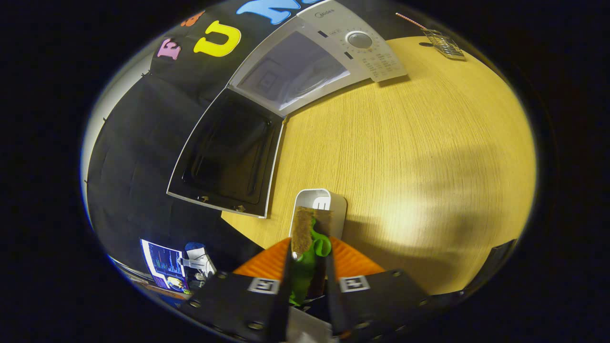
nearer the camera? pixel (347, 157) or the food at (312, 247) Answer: The food at (312, 247).
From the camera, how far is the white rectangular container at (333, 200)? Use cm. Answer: 20.5 centimeters.
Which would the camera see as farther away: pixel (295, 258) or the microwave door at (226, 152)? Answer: The microwave door at (226, 152).
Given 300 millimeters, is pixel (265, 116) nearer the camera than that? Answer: No.
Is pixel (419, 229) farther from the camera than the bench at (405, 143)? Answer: No.
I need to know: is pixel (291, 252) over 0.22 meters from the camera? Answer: No.
